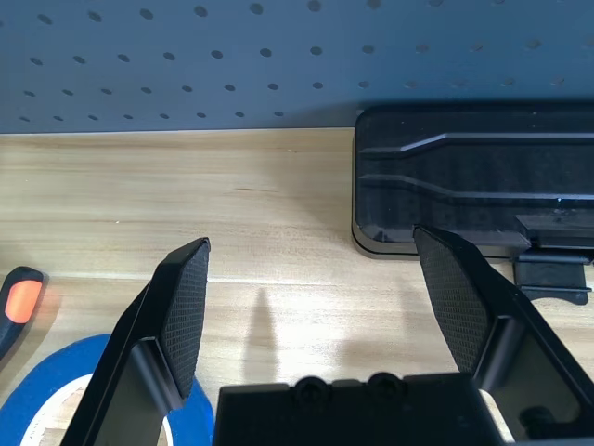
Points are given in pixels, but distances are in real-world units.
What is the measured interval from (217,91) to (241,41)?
0.053 m

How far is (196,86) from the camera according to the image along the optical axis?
0.871 feet

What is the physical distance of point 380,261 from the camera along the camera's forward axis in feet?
0.827

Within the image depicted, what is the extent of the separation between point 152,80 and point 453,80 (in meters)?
0.212

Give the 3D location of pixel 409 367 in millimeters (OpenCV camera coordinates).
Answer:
(73, 90, 225)

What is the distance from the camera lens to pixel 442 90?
0.861 feet

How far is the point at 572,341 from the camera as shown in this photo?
0.216m

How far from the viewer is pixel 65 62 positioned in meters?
0.245

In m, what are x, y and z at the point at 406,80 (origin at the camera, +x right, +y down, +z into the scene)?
(0.080, -0.100, 0.254)

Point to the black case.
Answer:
(472,181)

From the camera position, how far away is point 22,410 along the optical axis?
0.694 ft

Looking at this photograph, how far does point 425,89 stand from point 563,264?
0.486 feet

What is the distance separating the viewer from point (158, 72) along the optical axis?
253 mm

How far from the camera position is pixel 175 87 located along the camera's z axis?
26.7 centimetres
